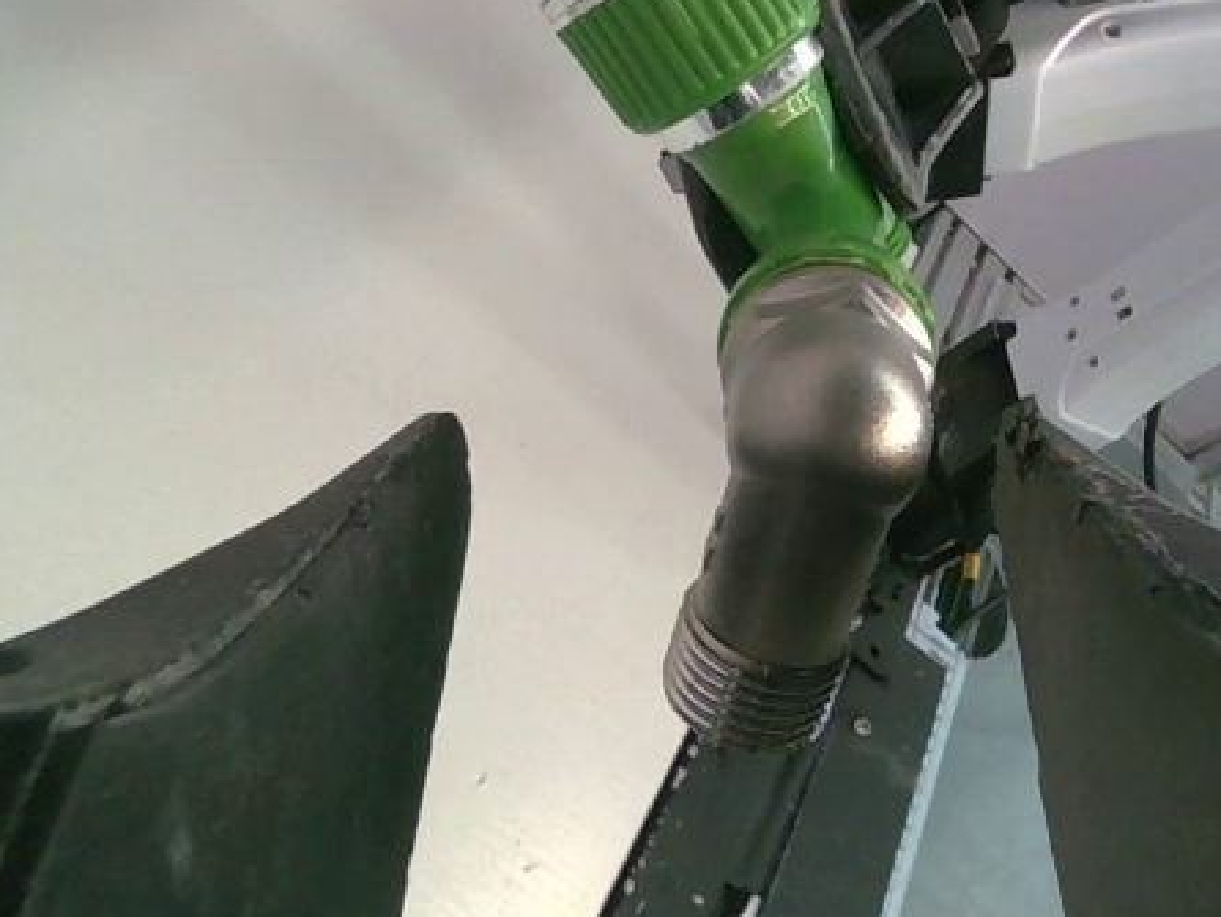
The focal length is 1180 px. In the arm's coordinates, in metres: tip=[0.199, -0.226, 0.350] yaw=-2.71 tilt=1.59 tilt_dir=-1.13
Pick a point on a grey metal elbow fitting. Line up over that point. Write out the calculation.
Grey metal elbow fitting: pixel (822, 343)
Where the gripper would land: (733, 434)
Offset right in the picture ≈ -0.005 m (as if seen from straight overhead; perspective puts the point's pixel right of the landing spot)
Offset up in the picture ≈ -0.004 m
Picture right, in the arm's axes = (cos(yaw), sin(yaw)) = (cos(-2.71), sin(-2.71)) = (-0.908, -0.418)
Picture up, in the arm's axes = (-sin(yaw), cos(yaw)) = (0.418, -0.908)
Move = offset right × picture right + offset up × picture up = -0.005 × (-0.908, -0.418) + (-0.004) × (0.418, -0.908) = (0.003, 0.006) m
Target = tip + move = (0.199, -0.226) + (0.003, 0.006) = (0.202, -0.220) m
Distance to move = √(0.003² + 0.006²) = 0.007 m
Lined up to begin with (within 0.02 m)? 0.007 < 0.02, so yes
